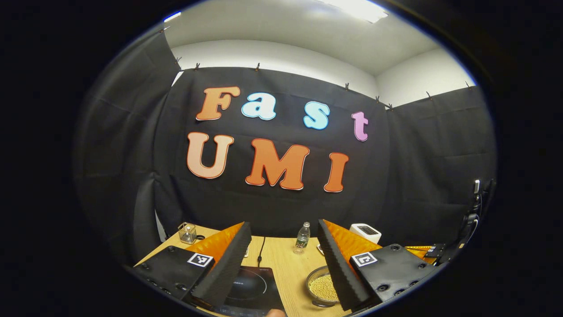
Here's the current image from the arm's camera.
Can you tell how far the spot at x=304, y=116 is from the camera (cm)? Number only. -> 90.9
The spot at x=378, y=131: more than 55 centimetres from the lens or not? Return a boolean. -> True
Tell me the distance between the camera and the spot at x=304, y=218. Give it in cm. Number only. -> 86.7
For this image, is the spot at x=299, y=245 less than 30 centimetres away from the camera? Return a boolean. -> False
